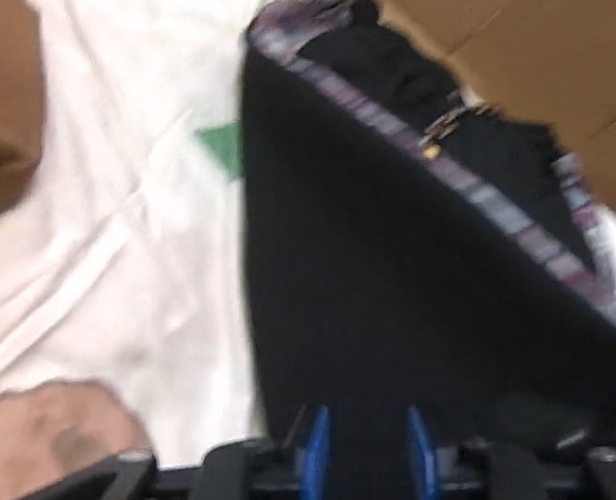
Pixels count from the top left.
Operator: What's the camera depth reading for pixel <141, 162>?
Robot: Roughly 26.8 cm.
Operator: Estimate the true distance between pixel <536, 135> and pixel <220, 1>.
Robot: Roughly 37.1 cm.
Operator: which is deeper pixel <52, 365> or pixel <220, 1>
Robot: Pixel <220, 1>.
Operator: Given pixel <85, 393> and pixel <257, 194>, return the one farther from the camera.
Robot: Pixel <257, 194>.
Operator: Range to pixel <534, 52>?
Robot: Roughly 63.5 cm.
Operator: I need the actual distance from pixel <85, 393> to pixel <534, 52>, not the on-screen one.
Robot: Roughly 64.1 cm.
